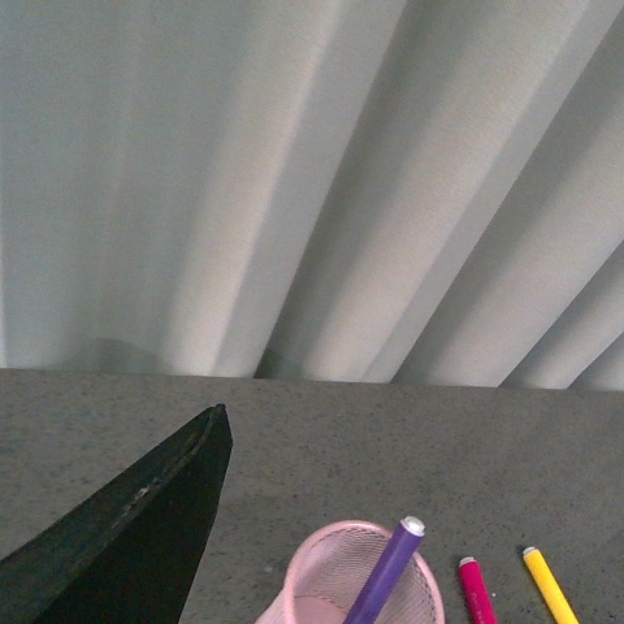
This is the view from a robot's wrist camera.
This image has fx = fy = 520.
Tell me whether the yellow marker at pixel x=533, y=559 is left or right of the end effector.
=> I'd say right.
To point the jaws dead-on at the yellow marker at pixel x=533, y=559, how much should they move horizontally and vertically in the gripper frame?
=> Go 122 mm right and 347 mm down.
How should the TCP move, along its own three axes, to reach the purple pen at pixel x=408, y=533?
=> It's 3 mm right, 176 mm down and 111 mm forward.
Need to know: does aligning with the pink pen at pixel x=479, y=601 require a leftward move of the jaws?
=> No.
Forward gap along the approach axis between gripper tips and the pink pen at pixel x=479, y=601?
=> About 160 mm along the axis.
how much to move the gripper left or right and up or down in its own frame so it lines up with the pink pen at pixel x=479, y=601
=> To line the gripper up with the pink pen at pixel x=479, y=601 in its own frame, it should move 63 mm right and 321 mm down.
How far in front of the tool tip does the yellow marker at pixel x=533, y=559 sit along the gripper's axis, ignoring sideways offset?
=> I'd say 214 mm.
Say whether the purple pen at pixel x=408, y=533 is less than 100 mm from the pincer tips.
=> No.
